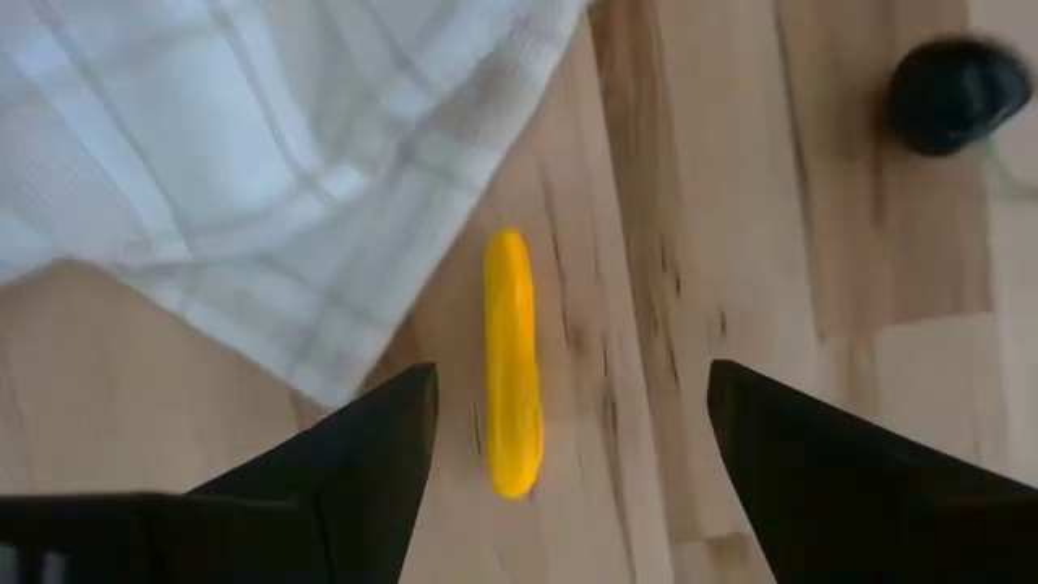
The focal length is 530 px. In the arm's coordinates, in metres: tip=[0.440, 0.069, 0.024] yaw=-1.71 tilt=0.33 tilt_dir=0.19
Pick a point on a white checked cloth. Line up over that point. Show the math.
White checked cloth: at (253, 143)
Spot straight below the gripper: (581, 359)
Error right in the picture ≈ -0.068 m
Error up in the picture ≈ 0.049 m
Picture right, in the arm's axes = (cos(yaw), sin(yaw)) = (cos(-1.71), sin(-1.71)) = (-0.139, -0.990)
Picture up, in the arm's axes = (-sin(yaw), cos(yaw)) = (0.990, -0.139)
Move = error right × picture right + error up × picture up = -0.068 × (-0.139, -0.990) + 0.049 × (0.990, -0.139) = (0.058, 0.061) m
Goal = tip + move = (0.440, 0.069) + (0.058, 0.061) = (0.498, 0.130) m
Distance to move = √(0.058² + 0.061²) = 0.084 m
Lined up before the move (within 0.02 m)? 0.084 ≥ 0.02, so no
